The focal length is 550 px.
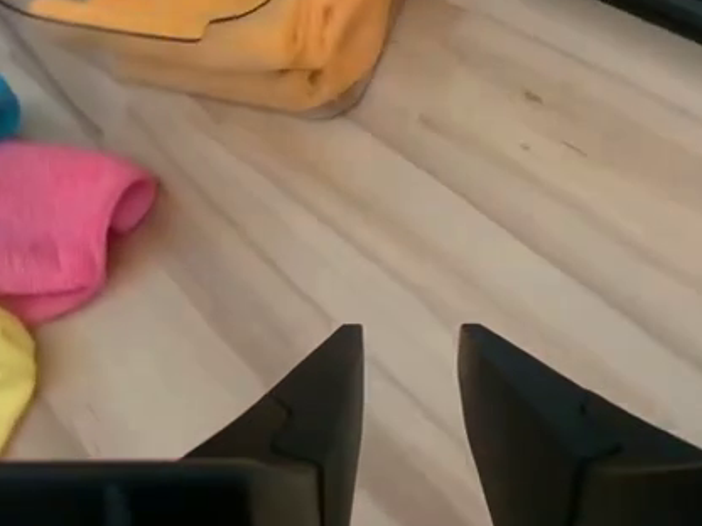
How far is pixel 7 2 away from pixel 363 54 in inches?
14.32

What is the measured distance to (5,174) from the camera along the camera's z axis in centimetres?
38.8

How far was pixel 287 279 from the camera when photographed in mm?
312

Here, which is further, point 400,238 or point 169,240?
point 169,240

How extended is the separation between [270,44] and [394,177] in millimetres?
95

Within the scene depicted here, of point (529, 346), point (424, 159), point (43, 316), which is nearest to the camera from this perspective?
point (529, 346)

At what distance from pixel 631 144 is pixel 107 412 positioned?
327 mm

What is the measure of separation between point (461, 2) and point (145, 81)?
0.220 m

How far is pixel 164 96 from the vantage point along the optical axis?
1.261ft

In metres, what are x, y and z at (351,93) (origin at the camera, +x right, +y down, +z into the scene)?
(0.001, -0.101, 0.325)

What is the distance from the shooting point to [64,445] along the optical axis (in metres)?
0.335

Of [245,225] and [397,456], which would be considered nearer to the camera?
[397,456]

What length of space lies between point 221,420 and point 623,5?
1.027ft

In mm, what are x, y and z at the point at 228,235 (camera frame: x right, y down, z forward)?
(-74, -17, 333)

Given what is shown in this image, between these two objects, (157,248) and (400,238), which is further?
(157,248)

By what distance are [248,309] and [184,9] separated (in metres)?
0.168

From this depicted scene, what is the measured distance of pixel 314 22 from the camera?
0.285 m

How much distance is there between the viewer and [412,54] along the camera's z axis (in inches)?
12.69

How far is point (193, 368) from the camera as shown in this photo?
0.318 metres

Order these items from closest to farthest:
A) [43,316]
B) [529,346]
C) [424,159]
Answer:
[529,346] < [424,159] < [43,316]

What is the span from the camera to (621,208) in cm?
25.8

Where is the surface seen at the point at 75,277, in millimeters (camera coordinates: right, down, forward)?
(-172, 9, 346)

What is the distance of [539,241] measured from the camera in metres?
0.268
